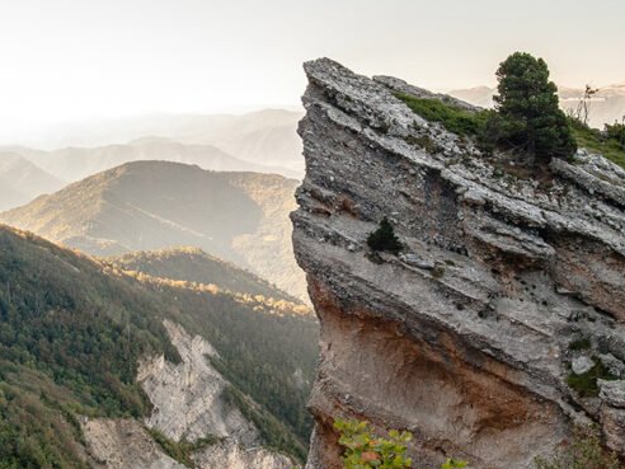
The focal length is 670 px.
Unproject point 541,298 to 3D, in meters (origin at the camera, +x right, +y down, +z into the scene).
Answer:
(9.62, 2.64, 28.86)

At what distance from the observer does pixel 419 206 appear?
30.6m

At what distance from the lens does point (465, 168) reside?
102 ft

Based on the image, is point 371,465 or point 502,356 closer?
point 371,465

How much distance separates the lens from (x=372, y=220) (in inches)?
1225

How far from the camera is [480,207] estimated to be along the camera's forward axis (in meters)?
29.5

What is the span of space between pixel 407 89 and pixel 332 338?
14508 millimetres

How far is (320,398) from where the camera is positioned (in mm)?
32420

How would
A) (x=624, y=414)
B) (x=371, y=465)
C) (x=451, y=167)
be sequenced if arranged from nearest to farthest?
(x=371, y=465) → (x=624, y=414) → (x=451, y=167)

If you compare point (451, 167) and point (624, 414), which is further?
point (451, 167)

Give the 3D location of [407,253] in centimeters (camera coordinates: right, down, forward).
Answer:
(416, 81, 3019)

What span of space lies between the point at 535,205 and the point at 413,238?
5.38 metres

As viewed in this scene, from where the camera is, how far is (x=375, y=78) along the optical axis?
36590 mm

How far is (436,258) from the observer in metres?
30.0

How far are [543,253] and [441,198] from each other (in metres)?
4.94

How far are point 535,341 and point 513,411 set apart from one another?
3.18 meters

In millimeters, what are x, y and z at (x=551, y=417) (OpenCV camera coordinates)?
(9681, 7422, 27921)

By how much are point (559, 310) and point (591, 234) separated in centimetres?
343

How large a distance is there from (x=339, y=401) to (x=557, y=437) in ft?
31.3

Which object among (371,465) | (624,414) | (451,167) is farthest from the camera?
(451,167)

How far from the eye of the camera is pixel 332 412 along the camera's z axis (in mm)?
32197

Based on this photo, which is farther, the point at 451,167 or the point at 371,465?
the point at 451,167

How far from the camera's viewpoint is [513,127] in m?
30.8
